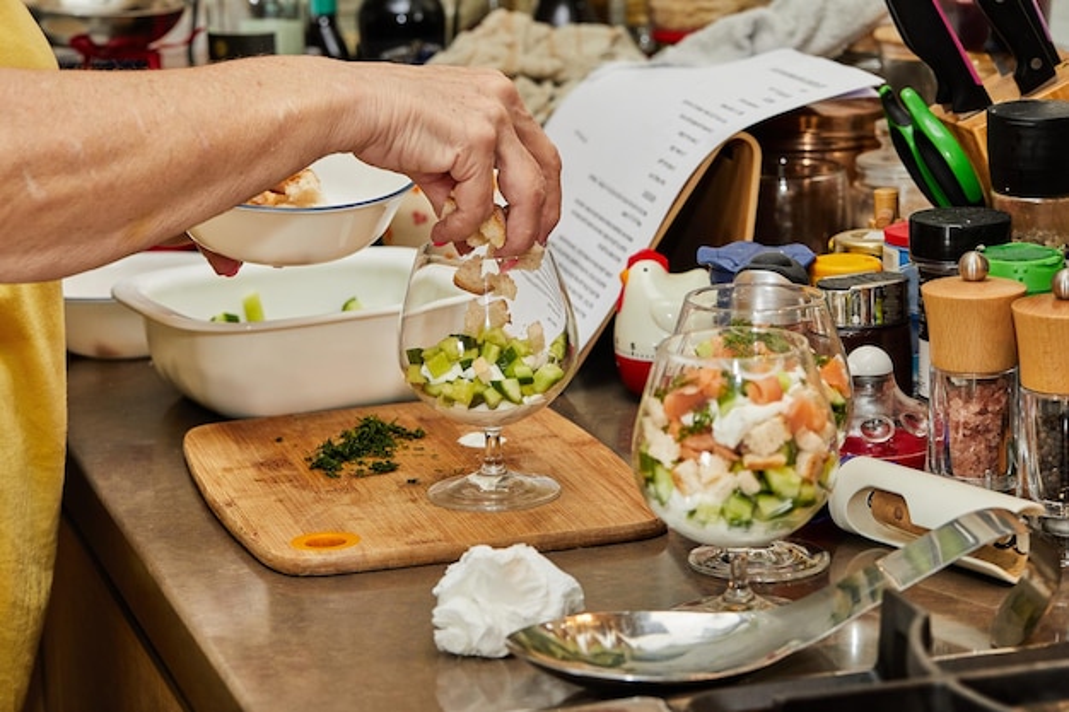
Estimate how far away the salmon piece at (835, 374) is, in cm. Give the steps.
Endpoints: (833, 357), (843, 396)
Real size: about 2.2 cm
Size in the image = sqrt((843 - 833)^2 + (396 - 357)^2) = 40 px
Focal length: about 2470 px
Distance = focal length * real size / size in the image = 2470 * 2.2 / 40 = 135.8 cm
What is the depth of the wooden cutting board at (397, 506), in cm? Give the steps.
Endpoints: (206, 506), (627, 463)
Real size: about 25.9 cm
Size in the image = sqrt((627 - 206)^2 + (506 - 463)^2) = 423 px
Distance = focal length * real size / size in the image = 2470 * 25.9 / 423 = 151.2 cm
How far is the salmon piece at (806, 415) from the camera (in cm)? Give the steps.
Endpoints: (785, 415), (827, 415)
Real size: about 2.1 cm
Size in the image = 827 - 785 = 42 px
Distance = focal length * real size / size in the image = 2470 * 2.1 / 42 = 123.5 cm
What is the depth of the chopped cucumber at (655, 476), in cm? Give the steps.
Endpoints: (654, 459), (662, 504)
Real size: about 2.4 cm
Size in the image = sqrt((662 - 654)^2 + (504 - 459)^2) = 46 px
Distance = focal length * real size / size in the image = 2470 * 2.4 / 46 = 128.9 cm
